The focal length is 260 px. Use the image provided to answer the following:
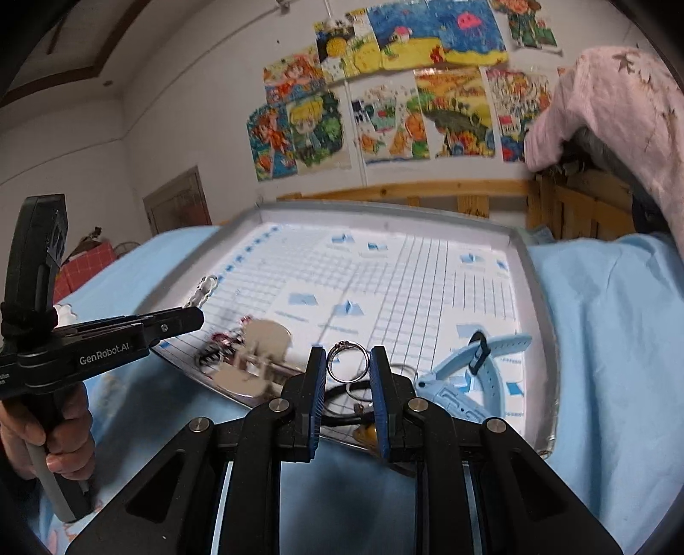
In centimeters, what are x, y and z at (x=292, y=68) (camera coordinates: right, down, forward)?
(-22.7, -95.4, 83.0)

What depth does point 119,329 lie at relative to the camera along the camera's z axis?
0.349 feet

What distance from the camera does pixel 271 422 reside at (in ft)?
0.23

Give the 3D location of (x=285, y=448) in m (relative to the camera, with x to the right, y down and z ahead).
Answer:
(-0.017, 0.046, 0.064)

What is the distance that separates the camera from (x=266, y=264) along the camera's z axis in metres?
0.27

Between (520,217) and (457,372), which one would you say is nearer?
(457,372)

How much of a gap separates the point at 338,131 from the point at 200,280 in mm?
902

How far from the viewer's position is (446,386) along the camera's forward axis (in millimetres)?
113

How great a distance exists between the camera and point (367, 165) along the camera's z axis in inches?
37.35

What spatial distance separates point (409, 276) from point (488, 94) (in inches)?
35.23

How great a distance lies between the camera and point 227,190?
1268 mm

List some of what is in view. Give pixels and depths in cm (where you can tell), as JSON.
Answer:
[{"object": "silver ring", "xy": [347, 360]}, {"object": "light blue watch", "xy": [466, 380], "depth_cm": 14.9}, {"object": "wooden bed rail", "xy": [419, 190], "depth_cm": 87.8}]

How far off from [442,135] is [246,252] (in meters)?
0.84

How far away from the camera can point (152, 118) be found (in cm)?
123.6

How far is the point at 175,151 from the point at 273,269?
1.70 meters

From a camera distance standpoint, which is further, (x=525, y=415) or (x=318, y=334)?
(x=318, y=334)

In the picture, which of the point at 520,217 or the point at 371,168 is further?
the point at 371,168

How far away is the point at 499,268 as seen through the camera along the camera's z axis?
23.4cm
